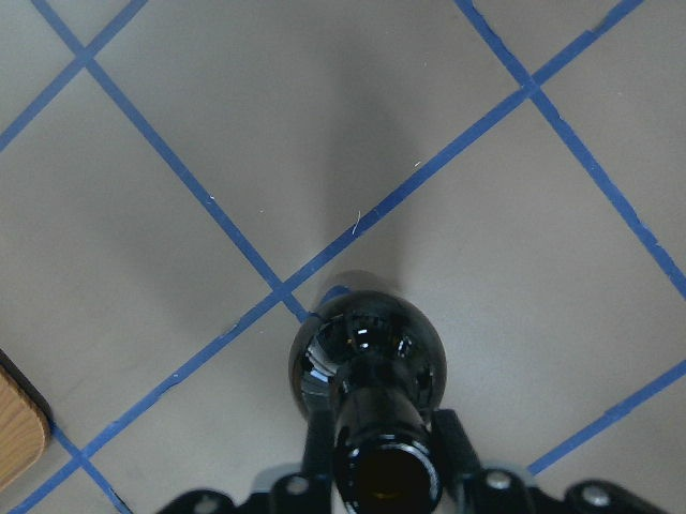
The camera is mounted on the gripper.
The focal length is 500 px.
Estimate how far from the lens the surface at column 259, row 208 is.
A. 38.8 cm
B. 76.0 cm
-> A
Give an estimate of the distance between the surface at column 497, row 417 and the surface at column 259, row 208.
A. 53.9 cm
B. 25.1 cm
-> B
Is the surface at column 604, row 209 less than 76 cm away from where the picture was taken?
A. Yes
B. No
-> A
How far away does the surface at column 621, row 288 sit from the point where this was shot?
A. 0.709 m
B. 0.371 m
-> B
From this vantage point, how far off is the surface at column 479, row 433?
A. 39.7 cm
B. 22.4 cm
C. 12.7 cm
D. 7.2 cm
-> A
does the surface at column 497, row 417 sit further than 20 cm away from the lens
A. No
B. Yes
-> B
